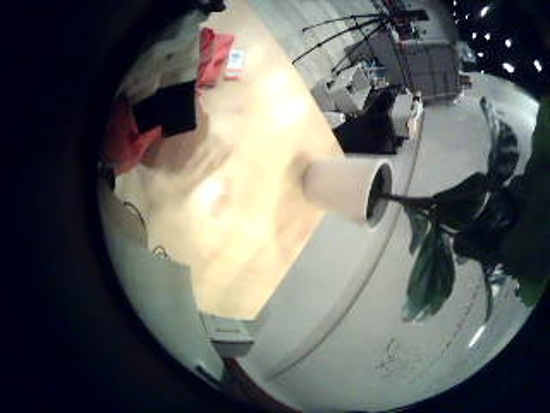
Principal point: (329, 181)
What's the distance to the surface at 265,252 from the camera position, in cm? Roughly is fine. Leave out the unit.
32
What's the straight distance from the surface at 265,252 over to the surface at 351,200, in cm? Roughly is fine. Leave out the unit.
29
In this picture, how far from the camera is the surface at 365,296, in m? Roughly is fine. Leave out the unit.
0.56
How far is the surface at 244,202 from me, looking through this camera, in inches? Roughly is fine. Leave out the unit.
11
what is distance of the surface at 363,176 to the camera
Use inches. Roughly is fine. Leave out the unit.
10
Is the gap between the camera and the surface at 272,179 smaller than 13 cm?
No.
